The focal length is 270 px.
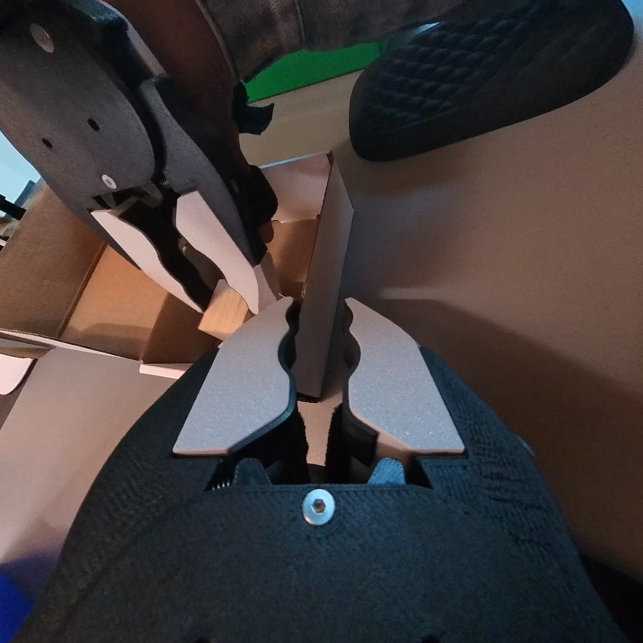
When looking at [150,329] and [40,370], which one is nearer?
[150,329]

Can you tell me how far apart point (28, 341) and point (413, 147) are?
312 mm

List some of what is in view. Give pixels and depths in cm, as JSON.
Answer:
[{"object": "cube", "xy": [224, 313], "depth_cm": 17.7}, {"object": "green bin", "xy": [313, 74], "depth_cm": 30.3}, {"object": "table", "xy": [504, 313], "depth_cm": 14.9}, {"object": "open brown mailer box", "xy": [115, 306], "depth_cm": 20.5}]

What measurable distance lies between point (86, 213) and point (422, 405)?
0.178 metres

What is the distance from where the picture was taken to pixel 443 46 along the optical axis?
217 millimetres

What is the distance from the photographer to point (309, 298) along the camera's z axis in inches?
6.05

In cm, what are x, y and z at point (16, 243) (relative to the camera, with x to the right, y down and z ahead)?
(-23.1, -5.9, 20.4)

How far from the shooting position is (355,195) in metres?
0.226

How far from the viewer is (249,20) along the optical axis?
0.115m

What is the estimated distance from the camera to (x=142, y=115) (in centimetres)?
8.8

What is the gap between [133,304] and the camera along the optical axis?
0.651 feet

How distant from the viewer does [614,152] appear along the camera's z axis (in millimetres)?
156

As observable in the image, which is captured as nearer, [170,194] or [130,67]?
[130,67]

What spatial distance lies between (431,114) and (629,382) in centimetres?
20.3

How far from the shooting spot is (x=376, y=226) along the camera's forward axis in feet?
0.673

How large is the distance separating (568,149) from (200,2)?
21.1cm

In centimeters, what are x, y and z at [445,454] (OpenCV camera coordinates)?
(2.8, 3.1, 6.2)
